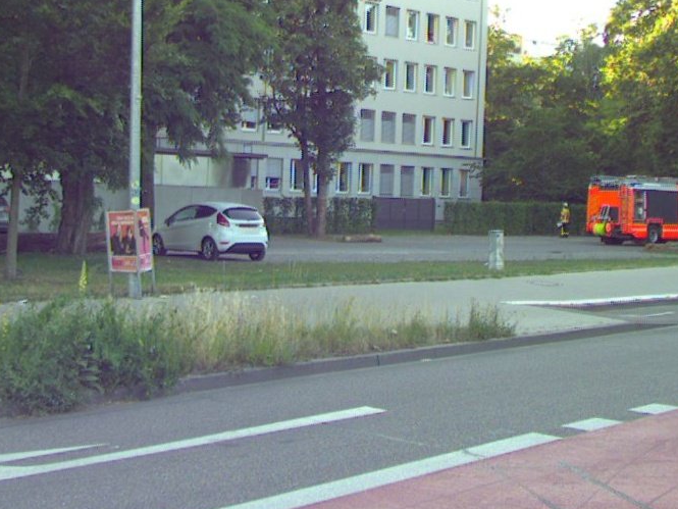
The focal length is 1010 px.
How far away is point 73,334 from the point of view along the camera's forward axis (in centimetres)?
831

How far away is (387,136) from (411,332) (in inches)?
2100

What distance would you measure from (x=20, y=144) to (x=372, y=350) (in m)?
7.70

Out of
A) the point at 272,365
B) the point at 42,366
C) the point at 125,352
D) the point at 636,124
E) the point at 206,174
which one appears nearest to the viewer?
the point at 42,366

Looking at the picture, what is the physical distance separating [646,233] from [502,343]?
39.4 metres

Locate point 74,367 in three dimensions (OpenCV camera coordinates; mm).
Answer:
(-2183, 903, 8170)

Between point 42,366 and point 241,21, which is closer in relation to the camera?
point 42,366

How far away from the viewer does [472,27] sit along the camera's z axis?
227 feet

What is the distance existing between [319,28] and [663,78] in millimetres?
34119

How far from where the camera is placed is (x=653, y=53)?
62.9 metres

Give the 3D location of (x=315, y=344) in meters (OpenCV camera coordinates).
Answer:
(-0.26, 0.88, 10.46)

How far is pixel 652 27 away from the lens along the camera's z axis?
71.8 m

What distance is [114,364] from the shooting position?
842 cm

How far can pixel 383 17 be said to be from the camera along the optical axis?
63.2m

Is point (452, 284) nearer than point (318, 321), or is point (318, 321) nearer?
point (318, 321)

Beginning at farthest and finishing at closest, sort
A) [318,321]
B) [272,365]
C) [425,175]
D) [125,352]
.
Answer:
[425,175]
[318,321]
[272,365]
[125,352]

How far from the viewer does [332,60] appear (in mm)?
41220

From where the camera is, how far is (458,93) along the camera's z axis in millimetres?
68064

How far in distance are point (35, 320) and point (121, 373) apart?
943 mm

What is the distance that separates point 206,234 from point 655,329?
43.7ft

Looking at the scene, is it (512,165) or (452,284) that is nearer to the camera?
(452,284)

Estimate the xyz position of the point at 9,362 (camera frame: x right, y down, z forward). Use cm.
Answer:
(-262, 83, 781)

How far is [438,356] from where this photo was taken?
11.3m
